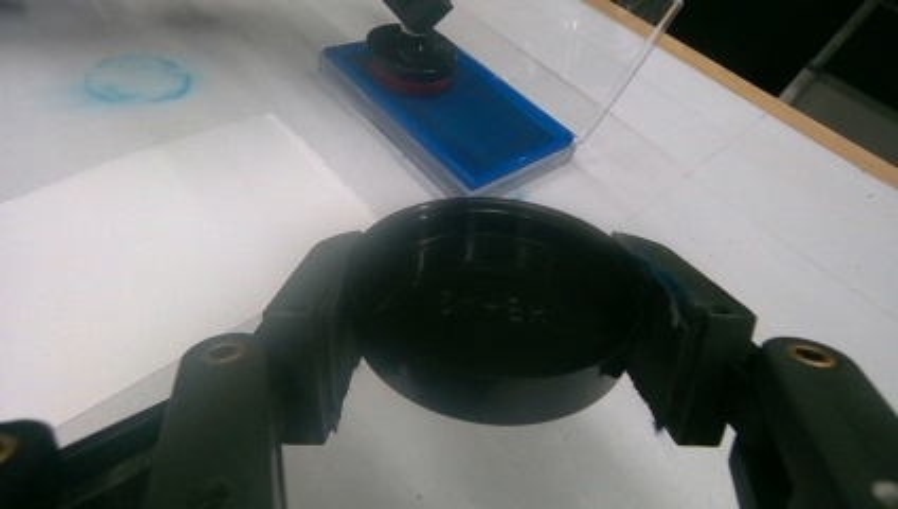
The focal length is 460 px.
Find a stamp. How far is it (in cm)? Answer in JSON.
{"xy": [411, 51], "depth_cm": 25.1}
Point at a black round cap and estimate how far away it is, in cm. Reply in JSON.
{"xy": [498, 297], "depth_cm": 10.8}
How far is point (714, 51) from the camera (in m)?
1.509
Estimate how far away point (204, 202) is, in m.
0.199
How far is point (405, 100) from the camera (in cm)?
25.3
